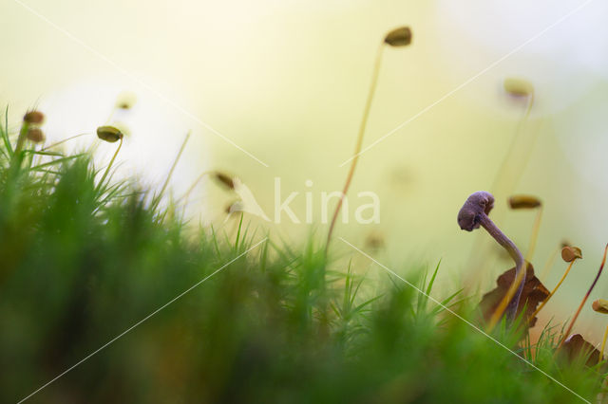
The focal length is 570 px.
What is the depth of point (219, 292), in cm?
8.2
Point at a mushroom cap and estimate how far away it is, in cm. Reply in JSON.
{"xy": [475, 210], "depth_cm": 11.1}
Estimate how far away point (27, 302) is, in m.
0.076
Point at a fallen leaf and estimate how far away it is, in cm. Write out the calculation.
Location: (525, 299)
Edge pixels: (479, 303), (546, 288)
Size in the image = √((546 − 479)² + (303 − 288)²) = 69 px
Actual size ≈ 1.5 cm
Depth = focal length × actual size / size in the image = 570 × 1.5 / 69 = 12.4 cm
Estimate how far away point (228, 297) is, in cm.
8.1
